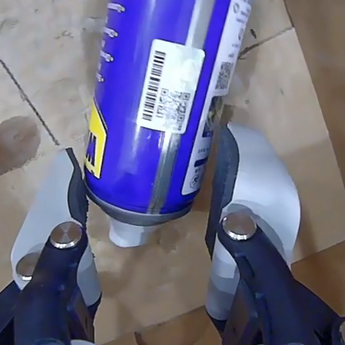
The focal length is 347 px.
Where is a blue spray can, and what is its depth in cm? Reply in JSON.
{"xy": [168, 60], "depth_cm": 9.6}
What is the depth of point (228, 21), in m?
0.096
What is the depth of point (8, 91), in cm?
14.0
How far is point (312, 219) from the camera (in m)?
0.170
